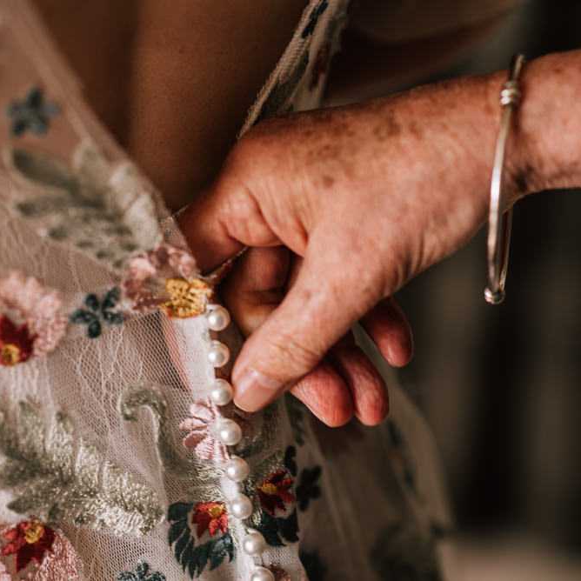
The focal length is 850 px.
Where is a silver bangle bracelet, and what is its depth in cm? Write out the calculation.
Location: (497, 191)
Edge pixels: (491, 303), (514, 56)
Span in the image = √((514 - 491)² + (303 - 56)²) = 248 px
Physical span ≈ 6.7 cm
Distance from the camera = focal length × physical span / span in the image = 850 × 6.7 / 248 = 23.0 cm
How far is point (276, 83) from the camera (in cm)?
26.0
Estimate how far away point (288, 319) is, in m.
0.235
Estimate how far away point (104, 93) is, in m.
0.220
